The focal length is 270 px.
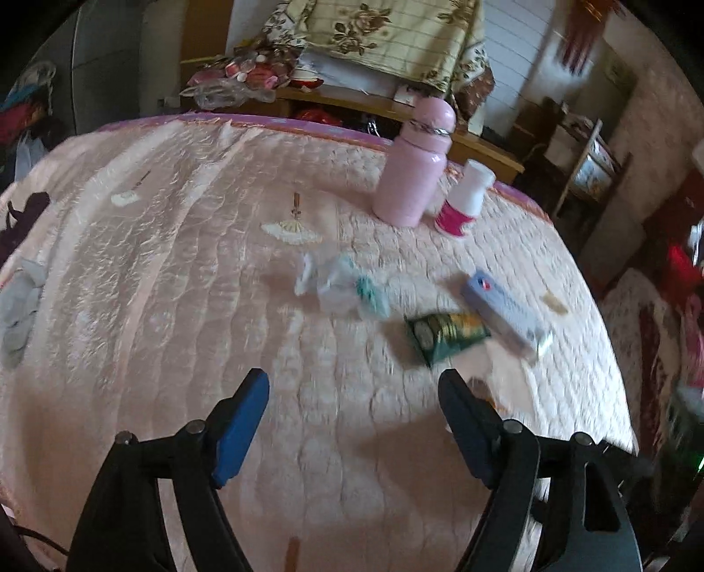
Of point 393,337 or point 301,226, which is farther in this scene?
point 301,226

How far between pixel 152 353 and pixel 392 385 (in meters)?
0.196

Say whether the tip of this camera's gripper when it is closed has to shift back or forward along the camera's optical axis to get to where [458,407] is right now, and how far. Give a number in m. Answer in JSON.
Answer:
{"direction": "back", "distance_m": 0.039}

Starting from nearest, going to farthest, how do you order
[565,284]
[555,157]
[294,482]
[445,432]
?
[294,482] → [445,432] → [565,284] → [555,157]

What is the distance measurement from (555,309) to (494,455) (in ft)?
1.221

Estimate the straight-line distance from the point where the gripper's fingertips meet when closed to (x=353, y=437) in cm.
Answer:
7.6

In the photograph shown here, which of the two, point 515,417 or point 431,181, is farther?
point 431,181

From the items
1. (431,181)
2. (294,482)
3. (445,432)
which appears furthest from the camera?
(431,181)

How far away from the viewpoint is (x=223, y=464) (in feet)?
0.206

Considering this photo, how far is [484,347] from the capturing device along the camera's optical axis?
0.247m

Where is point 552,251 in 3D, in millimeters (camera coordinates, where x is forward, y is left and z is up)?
(441, -418, 106)

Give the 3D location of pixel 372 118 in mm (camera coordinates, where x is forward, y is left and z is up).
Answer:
(1135, -104, 928)

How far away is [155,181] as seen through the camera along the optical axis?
0.980ft

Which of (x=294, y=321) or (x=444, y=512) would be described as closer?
(x=444, y=512)

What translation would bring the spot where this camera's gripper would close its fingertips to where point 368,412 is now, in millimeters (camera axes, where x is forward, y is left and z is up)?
(58, -13, -47)

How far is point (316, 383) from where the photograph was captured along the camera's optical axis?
0.194 m

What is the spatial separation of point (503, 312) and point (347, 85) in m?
1.539

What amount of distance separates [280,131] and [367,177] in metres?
0.246

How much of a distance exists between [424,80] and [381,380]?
1393mm

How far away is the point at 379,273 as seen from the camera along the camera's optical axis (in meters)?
0.275

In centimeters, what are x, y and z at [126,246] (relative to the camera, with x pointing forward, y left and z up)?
(22.1, 25.4, 6.3)

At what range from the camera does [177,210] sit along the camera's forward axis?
26.8 cm

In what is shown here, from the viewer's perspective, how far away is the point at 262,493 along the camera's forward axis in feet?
0.447

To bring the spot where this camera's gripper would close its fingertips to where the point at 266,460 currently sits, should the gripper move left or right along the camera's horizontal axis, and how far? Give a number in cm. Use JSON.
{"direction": "left", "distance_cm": 5.6}

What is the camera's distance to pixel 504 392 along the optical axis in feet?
0.720

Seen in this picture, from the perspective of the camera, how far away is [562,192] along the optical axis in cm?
96.5

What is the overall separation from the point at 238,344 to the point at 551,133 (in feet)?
5.966
